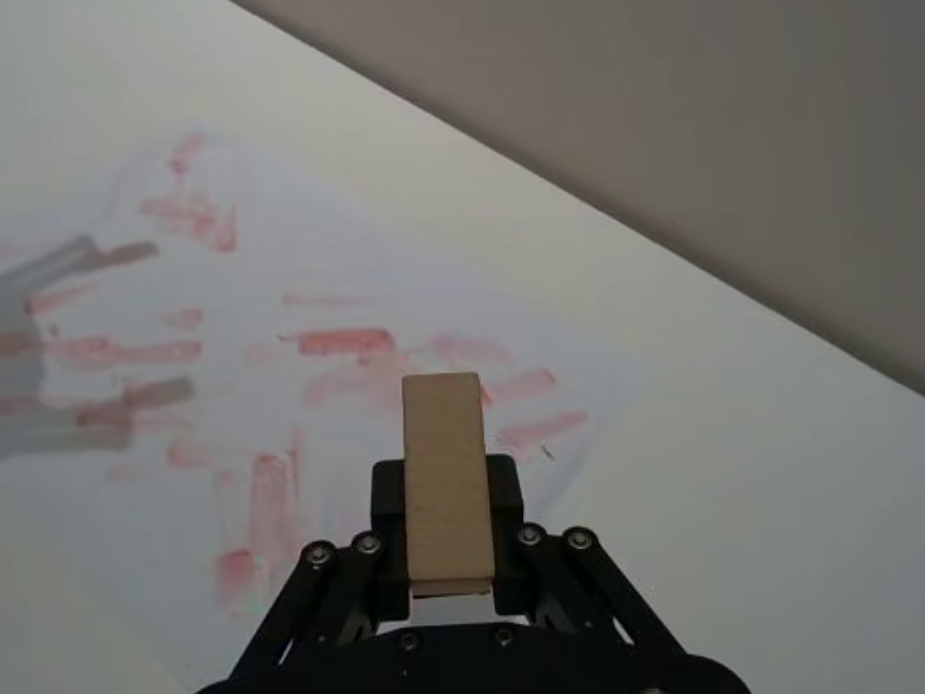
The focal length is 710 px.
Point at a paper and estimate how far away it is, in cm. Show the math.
Location: (169, 355)
Edges: (68, 549), (381, 228)
Apparent size = sqrt((381 - 68)**2 + (549 - 228)**2) = 448 px
Actual size ~ 18.7 cm
Depth = focal length * actual size / apparent size = 710 * 18.7 / 448 = 29.6 cm
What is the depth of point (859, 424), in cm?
30.1
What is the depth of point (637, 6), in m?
0.317
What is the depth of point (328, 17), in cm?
43.8
